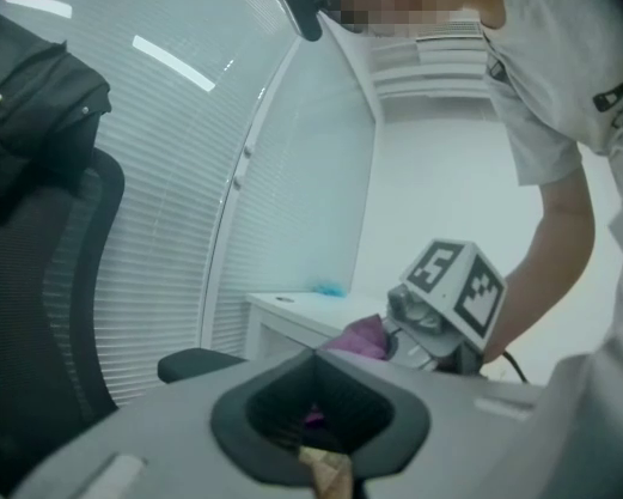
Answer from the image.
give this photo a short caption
a person leans over a work surface in a bright office with a device covered in black and white markers.
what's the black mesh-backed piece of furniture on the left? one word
chair
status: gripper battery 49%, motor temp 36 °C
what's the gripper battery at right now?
the gripper battery is at 49%.
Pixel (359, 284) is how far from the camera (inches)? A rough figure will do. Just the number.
56
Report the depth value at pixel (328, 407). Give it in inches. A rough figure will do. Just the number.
3
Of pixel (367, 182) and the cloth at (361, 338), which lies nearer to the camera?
cloth at (361, 338)
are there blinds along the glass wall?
yes, there are
